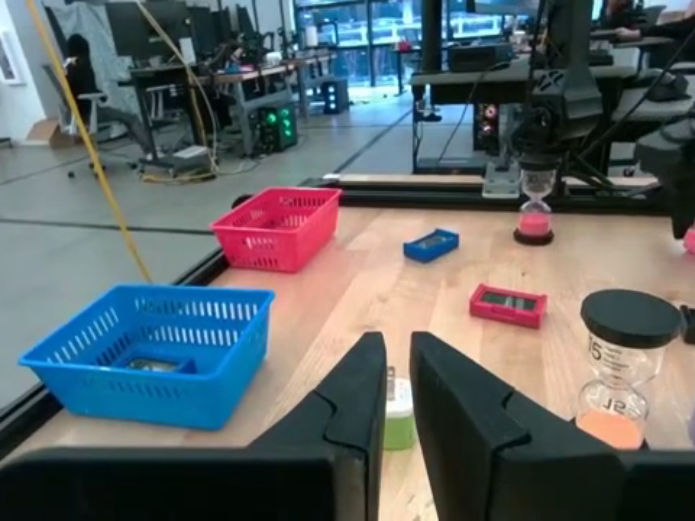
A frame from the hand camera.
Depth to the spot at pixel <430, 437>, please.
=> Around 8.7 cm.
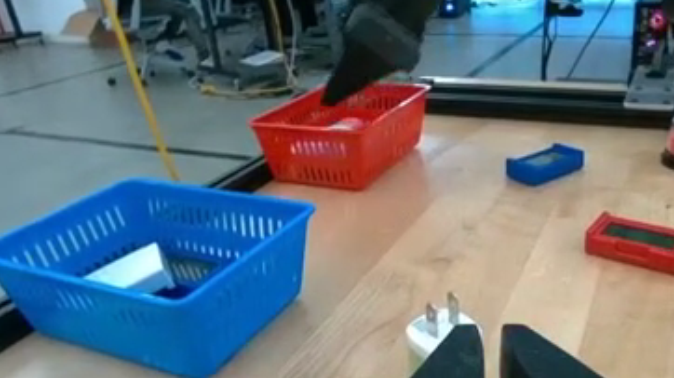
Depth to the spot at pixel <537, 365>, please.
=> Around 8.1 cm.
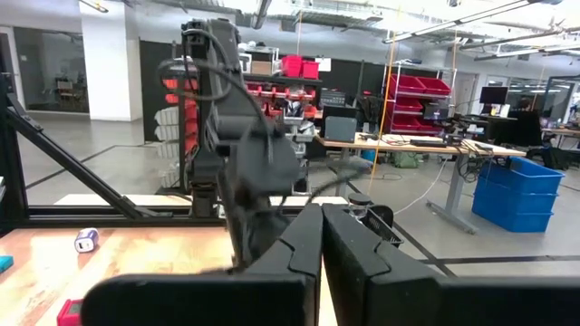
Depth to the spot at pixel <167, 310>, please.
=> Around 3.5 cm.
